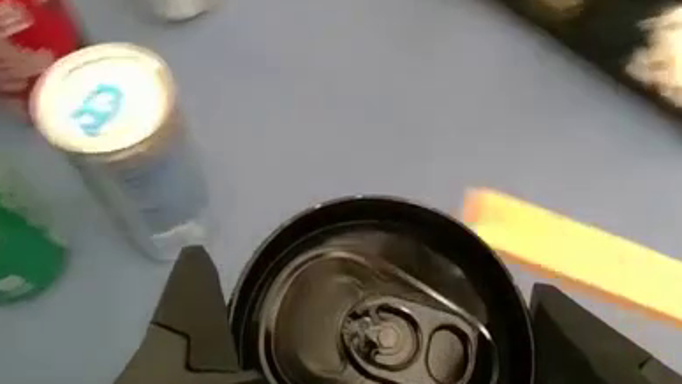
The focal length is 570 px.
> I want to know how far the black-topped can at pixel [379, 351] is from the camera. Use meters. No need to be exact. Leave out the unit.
0.10
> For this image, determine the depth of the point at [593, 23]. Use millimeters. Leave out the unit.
432
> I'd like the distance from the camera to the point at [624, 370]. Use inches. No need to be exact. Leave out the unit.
3
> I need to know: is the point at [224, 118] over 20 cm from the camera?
yep
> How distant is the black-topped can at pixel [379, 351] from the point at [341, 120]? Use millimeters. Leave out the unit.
320
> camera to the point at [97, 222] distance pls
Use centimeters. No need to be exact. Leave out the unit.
36
